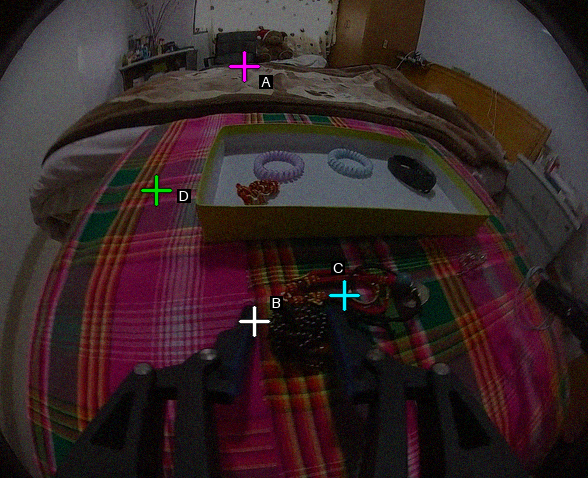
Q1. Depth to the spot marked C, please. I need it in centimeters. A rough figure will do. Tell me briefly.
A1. 13 cm or so.

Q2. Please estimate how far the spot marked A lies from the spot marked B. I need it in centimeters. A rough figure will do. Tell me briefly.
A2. That's roughly 179 cm.

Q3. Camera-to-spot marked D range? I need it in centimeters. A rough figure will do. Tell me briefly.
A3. The depth is 19 cm.

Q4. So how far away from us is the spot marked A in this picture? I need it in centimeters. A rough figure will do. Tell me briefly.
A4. It's about 120 cm away.

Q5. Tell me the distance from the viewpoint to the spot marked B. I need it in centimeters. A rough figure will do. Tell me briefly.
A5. 11 cm from the camera.

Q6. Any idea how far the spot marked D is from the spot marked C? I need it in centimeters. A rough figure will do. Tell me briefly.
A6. The distance is about 19 cm.

